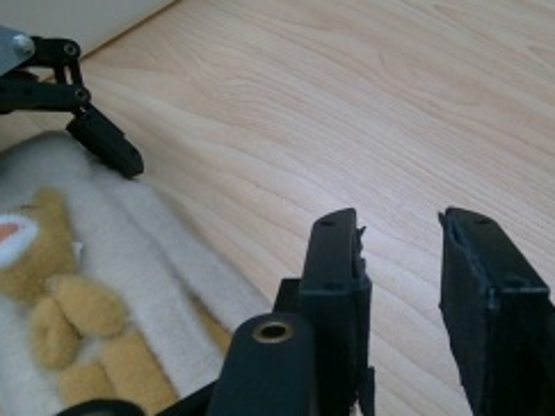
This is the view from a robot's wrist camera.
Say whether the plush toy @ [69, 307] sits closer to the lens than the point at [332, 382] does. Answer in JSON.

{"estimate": false}

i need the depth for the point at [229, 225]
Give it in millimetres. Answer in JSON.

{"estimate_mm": 256}

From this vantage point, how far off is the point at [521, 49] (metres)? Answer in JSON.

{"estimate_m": 0.289}

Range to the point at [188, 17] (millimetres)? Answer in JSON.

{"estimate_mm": 381}

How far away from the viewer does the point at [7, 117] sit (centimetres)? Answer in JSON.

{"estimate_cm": 35.0}

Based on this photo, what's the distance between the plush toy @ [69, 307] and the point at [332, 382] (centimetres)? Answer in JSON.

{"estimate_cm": 14.7}

